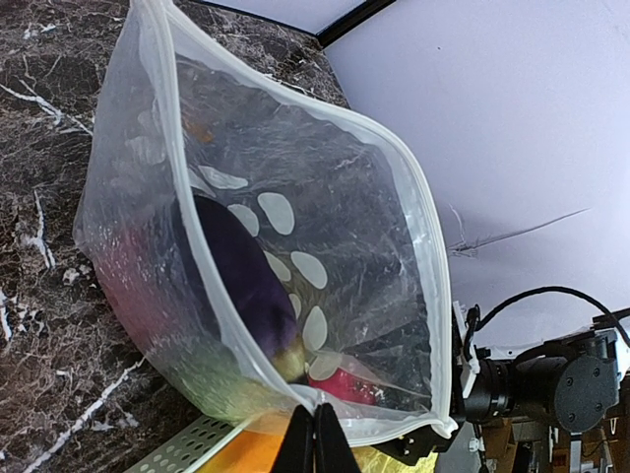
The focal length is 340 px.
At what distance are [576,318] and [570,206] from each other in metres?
0.25

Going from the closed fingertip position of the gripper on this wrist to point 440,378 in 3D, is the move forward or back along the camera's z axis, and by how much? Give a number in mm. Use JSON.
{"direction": "forward", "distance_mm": 57}

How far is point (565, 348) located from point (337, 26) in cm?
79.4

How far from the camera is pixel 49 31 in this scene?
0.826ft

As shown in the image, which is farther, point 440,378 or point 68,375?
point 68,375

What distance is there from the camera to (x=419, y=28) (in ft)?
2.05

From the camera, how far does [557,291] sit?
1.901 feet

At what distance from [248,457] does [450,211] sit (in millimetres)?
648

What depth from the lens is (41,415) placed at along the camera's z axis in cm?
18.4

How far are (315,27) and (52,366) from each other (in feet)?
2.64

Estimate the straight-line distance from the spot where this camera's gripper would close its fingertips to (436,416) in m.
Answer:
0.10

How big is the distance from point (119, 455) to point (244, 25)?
63.7 centimetres

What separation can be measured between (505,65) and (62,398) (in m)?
0.84

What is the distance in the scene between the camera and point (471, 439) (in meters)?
0.72

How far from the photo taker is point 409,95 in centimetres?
68.6

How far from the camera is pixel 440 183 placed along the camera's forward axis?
699 millimetres

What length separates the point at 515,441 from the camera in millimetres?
2682

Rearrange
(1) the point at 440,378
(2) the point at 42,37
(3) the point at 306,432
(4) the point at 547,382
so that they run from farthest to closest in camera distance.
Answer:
(2) the point at 42,37, (4) the point at 547,382, (1) the point at 440,378, (3) the point at 306,432

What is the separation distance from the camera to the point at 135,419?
0.24m

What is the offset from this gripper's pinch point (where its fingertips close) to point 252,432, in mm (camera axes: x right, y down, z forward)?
(-44, 96, 138)

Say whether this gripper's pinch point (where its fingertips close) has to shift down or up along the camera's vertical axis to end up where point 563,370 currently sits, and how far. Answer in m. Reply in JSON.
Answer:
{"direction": "down", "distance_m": 0.040}

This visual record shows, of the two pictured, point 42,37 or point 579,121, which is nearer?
point 42,37

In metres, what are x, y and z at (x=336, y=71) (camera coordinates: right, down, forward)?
(0.074, -0.415, 0.774)

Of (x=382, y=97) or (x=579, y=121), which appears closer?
(x=579, y=121)

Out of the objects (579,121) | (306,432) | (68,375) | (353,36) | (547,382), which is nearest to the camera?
(306,432)

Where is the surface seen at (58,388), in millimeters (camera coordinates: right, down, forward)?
(-200, 121, 202)

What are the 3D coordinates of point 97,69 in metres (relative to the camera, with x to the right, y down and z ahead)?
(-0.233, -0.188, 0.295)
